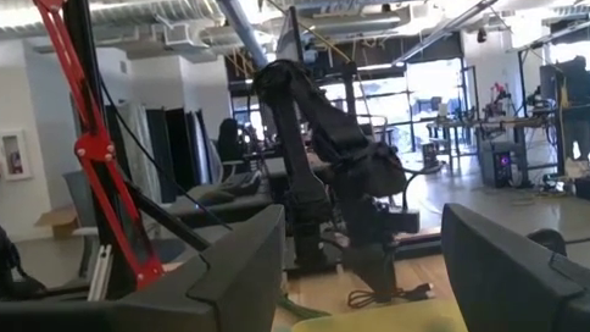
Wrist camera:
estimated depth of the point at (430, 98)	509.2 cm
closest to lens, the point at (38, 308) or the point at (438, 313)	the point at (38, 308)
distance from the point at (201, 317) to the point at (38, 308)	2.2 cm
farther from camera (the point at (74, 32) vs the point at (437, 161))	the point at (437, 161)
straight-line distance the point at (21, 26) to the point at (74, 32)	425.4 cm
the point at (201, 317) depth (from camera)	5.5 cm
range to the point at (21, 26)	400.8 cm
